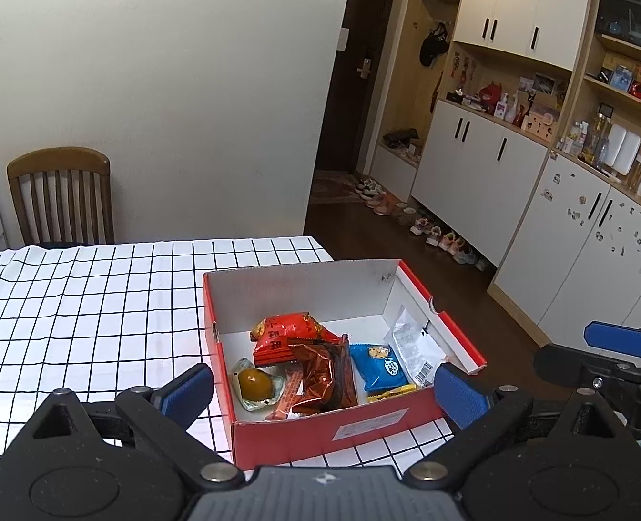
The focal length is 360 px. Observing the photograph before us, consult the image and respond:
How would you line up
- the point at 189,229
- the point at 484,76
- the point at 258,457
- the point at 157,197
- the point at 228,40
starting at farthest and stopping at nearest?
1. the point at 484,76
2. the point at 189,229
3. the point at 157,197
4. the point at 228,40
5. the point at 258,457

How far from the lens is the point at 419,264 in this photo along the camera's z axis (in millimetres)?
2110

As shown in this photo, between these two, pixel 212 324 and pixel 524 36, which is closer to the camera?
pixel 212 324

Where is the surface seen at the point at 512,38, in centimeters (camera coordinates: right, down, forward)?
(107.1, -127.4, 151.5)

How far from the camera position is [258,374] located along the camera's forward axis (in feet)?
1.23

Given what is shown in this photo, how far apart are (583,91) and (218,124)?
1.72 metres

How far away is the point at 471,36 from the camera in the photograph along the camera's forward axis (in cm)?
178.2

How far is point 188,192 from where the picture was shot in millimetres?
1203

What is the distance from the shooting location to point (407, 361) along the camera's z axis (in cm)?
40.5

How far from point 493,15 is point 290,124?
1.55 metres

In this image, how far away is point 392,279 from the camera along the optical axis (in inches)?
19.82

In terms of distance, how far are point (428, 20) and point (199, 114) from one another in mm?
2345

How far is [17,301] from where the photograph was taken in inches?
16.06

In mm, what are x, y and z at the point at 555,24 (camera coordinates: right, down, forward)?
(1201, -1254, 1237)

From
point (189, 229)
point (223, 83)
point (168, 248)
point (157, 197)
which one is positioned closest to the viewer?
point (168, 248)

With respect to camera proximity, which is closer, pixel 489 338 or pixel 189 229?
pixel 189 229

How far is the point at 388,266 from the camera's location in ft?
1.61

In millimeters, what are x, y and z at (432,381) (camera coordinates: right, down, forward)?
(124, 132, 366)

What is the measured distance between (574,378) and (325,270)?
34.4 cm

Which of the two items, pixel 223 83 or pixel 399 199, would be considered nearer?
pixel 223 83

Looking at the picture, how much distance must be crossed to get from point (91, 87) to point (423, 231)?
2112 mm

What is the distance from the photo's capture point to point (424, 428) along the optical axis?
379mm

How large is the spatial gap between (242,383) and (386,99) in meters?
2.81
